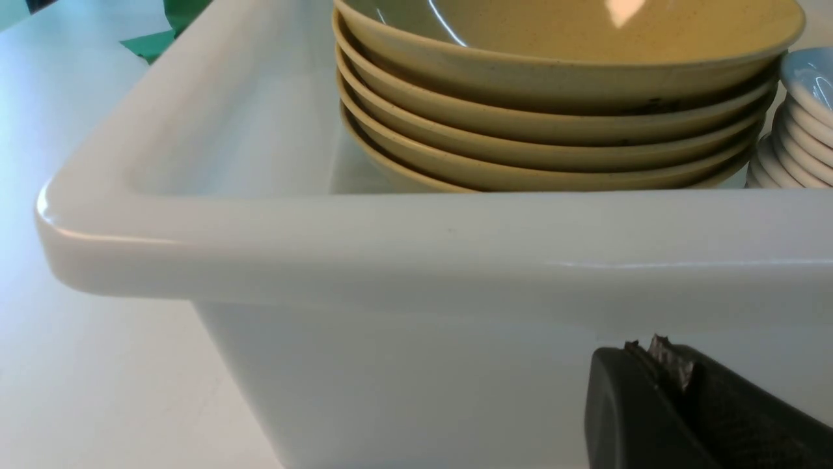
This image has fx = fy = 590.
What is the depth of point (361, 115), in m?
0.278
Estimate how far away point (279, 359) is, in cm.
19.5
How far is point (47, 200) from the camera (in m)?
0.152
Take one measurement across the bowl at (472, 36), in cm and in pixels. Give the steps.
Real size ≈ 16.7 cm
Edge pixels: (370, 57), (777, 57)
Apparent size = 777 − 370 = 407 px
